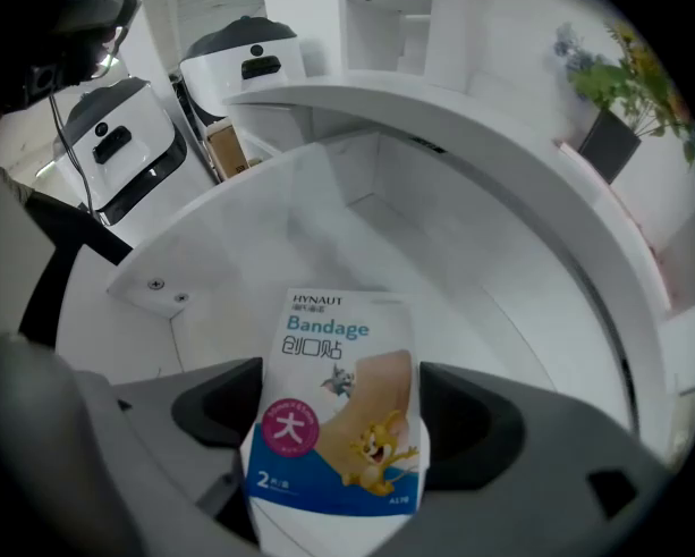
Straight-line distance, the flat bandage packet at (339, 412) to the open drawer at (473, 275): 15.8 cm.
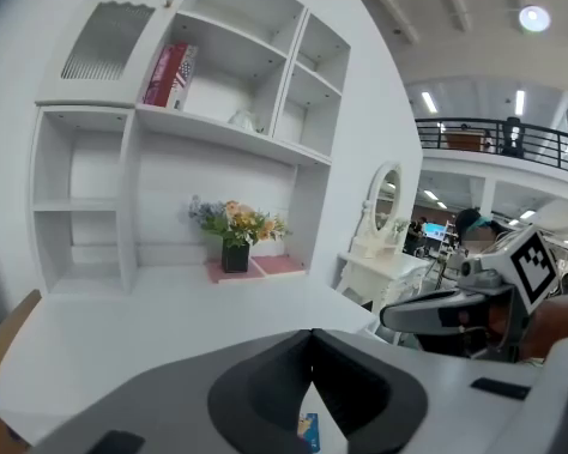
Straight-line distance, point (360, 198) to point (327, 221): 37.6 cm.
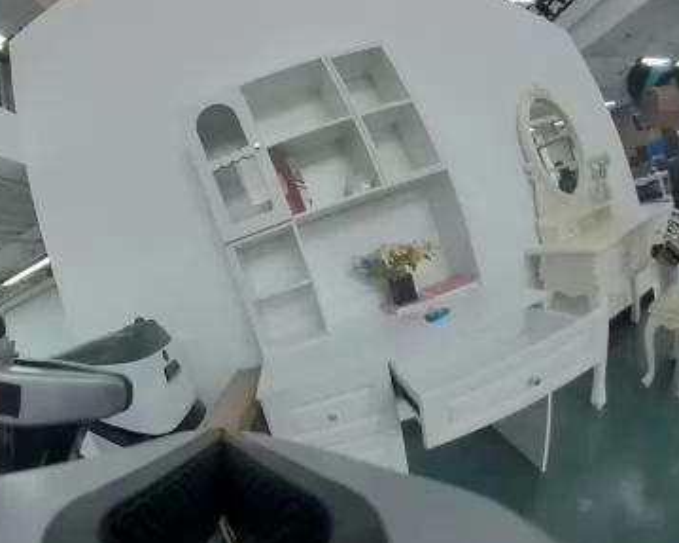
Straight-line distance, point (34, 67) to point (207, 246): 195.8 cm.
